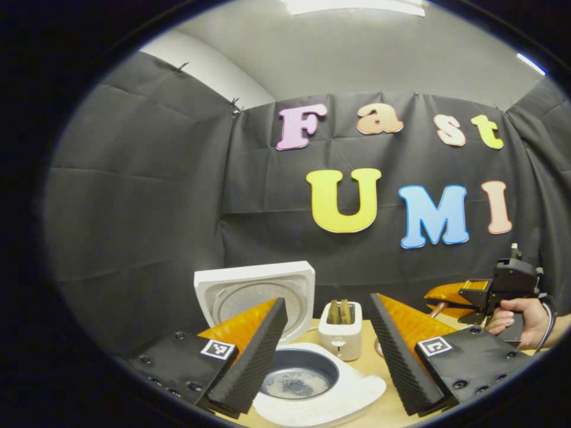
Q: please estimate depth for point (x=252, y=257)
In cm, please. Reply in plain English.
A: The camera depth at point (x=252, y=257) is 86.4 centimetres.
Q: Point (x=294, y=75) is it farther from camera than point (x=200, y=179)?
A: Yes.
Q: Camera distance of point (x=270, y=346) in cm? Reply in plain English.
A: The picture puts point (x=270, y=346) at a depth of 9.4 centimetres.
